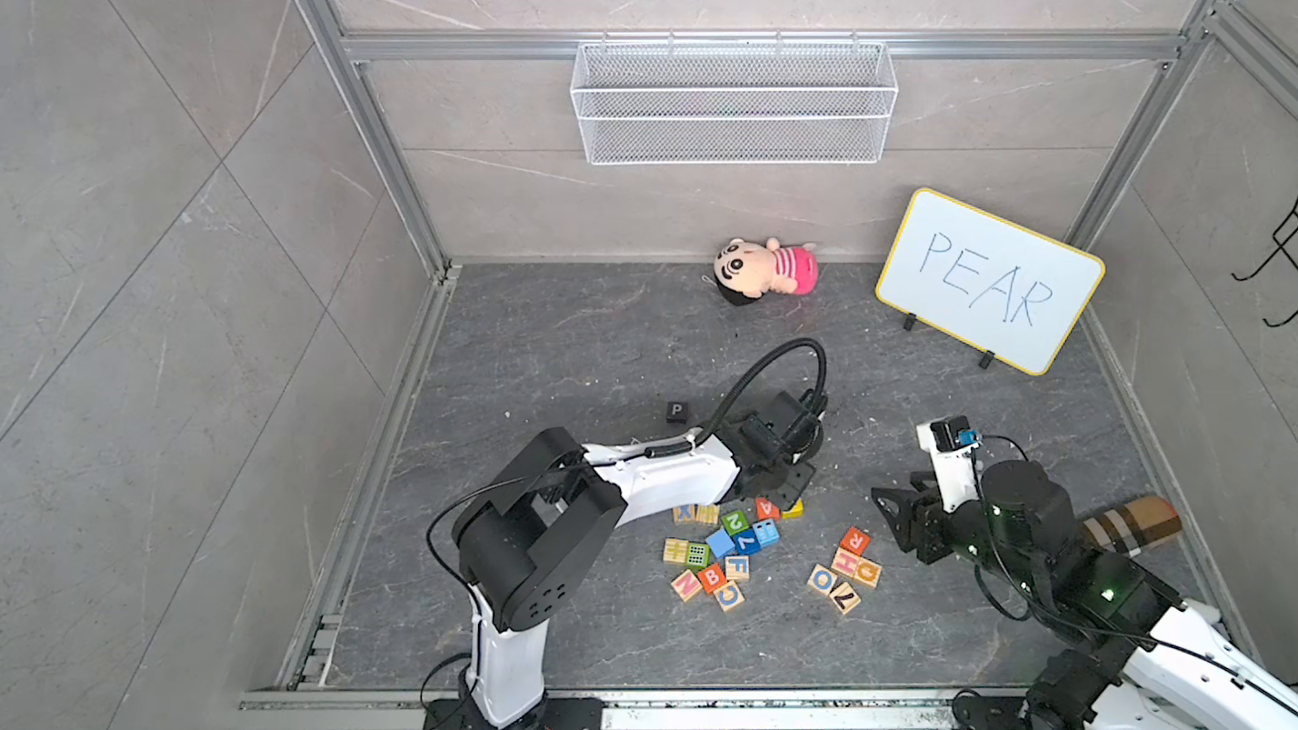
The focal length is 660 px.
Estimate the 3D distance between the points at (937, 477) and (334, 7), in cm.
97.8
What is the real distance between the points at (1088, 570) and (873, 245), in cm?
74.9
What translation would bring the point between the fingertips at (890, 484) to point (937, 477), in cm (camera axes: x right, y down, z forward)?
2.5, -3.0, -9.5
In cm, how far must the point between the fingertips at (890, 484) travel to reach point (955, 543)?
12.0
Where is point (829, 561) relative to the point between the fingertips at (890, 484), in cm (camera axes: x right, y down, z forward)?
-5.7, 12.6, 9.5
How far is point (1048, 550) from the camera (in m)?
0.57
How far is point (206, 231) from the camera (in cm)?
72.1
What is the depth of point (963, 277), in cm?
106.7
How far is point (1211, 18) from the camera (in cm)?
89.1
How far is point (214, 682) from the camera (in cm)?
75.3
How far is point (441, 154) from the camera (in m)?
1.09
